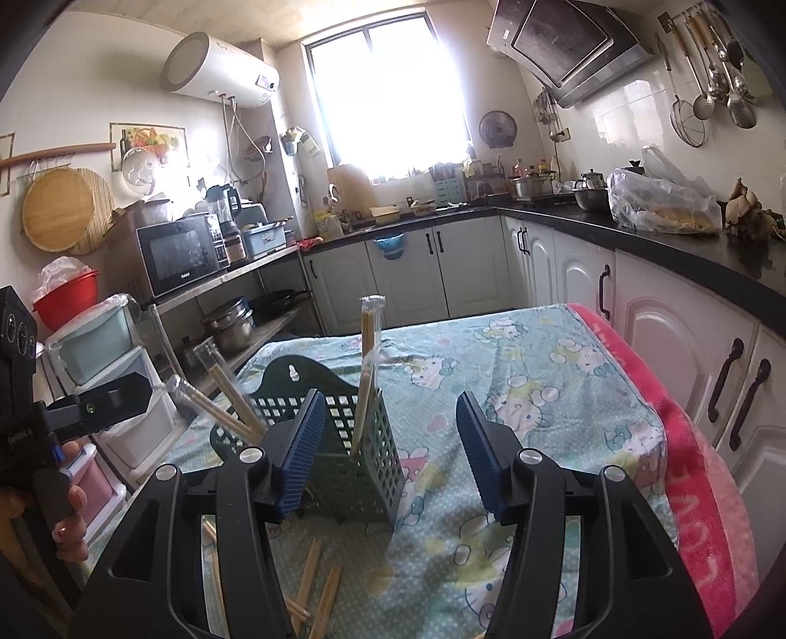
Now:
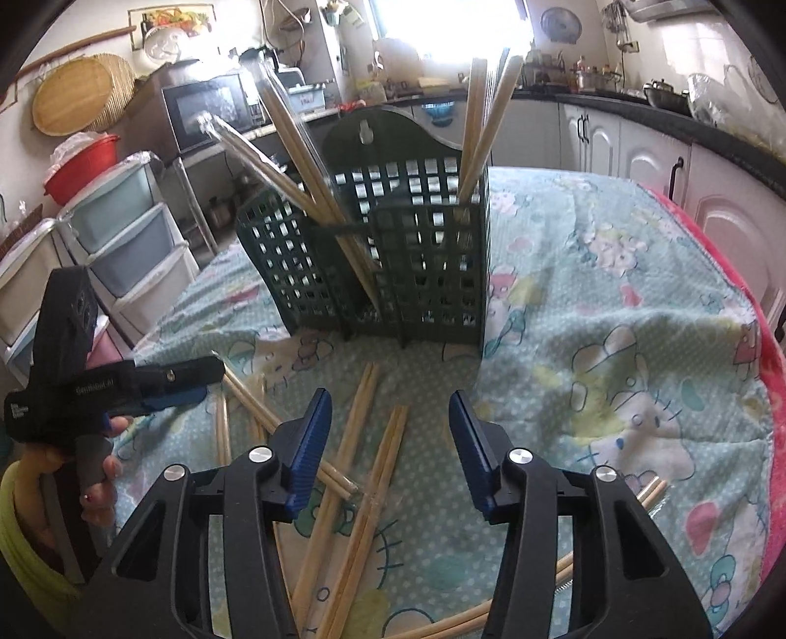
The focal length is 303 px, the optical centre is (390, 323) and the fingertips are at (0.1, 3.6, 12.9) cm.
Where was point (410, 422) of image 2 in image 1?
[343, 576]
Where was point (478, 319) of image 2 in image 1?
[384, 511]
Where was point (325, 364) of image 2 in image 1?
[286, 535]
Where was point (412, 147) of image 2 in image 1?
[326, 386]
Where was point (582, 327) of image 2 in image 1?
[469, 504]
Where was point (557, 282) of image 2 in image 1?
[461, 460]
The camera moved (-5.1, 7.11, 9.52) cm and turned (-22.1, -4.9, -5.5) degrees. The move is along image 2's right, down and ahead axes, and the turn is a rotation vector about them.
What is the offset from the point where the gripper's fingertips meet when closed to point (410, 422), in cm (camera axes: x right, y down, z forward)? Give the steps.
Same point in image 1: (343, 576)
Lens distortion: too large to triangulate
Depth by eye: about 17.3 cm
Right of the camera: about 1.2 cm
Down from the camera: about 5.9 cm
Offset = (right, down, depth) - fingertips = (1.2, 5.9, 17.3) - (0.1, 3.6, 12.9) = (1.1, 2.3, 4.4) cm
If I closed now, would that point be between the fingertips? no
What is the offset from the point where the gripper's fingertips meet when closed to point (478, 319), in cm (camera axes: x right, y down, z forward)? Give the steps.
Same point in image 1: (384, 511)
Lens distortion: too large to triangulate
Depth by eye: about 18.8 cm
Right of the camera: about 5.7 cm
Down from the camera: about -0.2 cm
Offset = (right, down, depth) - fingertips = (5.7, -0.2, 18.8) - (0.1, 3.6, 12.9) = (5.6, -3.8, 5.9) cm
If I closed now, would that point be between the fingertips? no
